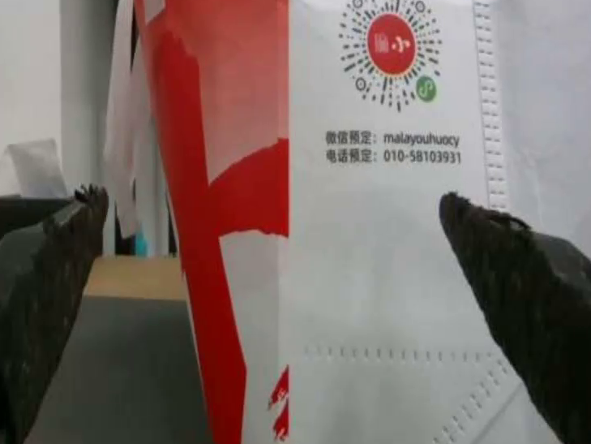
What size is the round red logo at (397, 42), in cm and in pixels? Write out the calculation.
Real size ≈ 2.2 cm
Opposite edges: (368, 49), (415, 39)
Apparent size = sqrt((415 - 368)^2 + (49 - 39)^2) = 48 px
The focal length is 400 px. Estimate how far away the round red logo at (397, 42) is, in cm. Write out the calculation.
Depth = focal length * real size / apparent size = 400 * 2.2 / 48 = 18.3 cm
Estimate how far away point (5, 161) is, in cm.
86.9
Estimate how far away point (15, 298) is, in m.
0.078
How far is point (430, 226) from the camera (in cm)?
17.2
